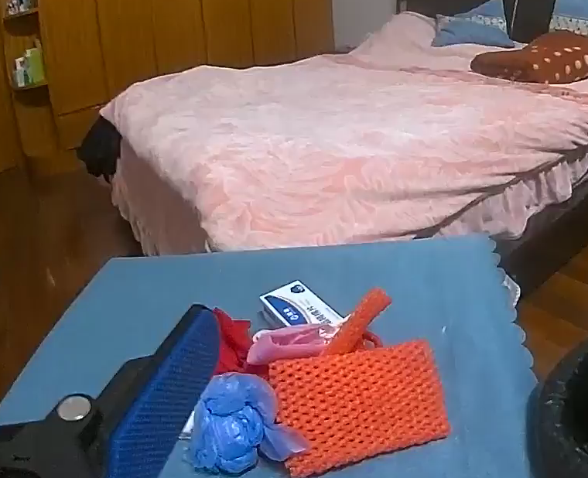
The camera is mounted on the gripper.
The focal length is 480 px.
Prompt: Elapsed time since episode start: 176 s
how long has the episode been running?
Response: 176 s

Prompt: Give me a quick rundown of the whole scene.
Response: A table with a blue cover holds a small pile of items, including an orange mesh-like piece, a blue plastic bag and a small box. Behind it is a bed with pillows, and wooden cabinetry stands along the back wall. Part of a black and blue gripper shows at the lower left, and a dark round object sits at the right edge.

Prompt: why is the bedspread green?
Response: It isn't, it's pink.

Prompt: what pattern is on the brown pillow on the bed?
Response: It has light-colored polka dots.

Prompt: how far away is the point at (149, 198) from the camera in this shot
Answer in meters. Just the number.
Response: 1.36

